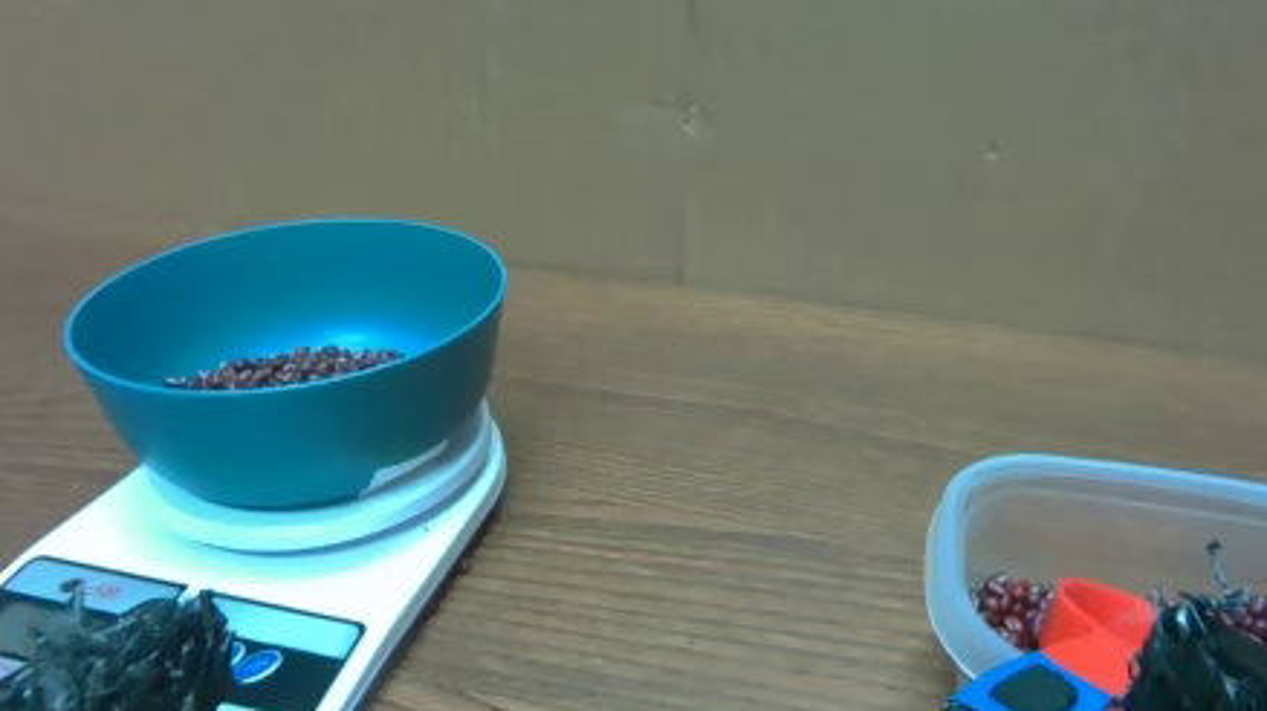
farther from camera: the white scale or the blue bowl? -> the blue bowl
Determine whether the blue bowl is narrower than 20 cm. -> yes
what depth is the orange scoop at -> roughly 26.6 cm
